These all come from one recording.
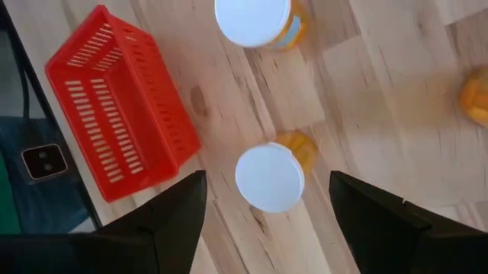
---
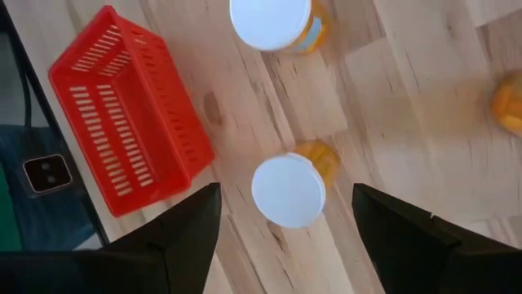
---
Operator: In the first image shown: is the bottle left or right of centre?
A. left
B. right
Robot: B.
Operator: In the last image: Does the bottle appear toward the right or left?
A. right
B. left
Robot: A.
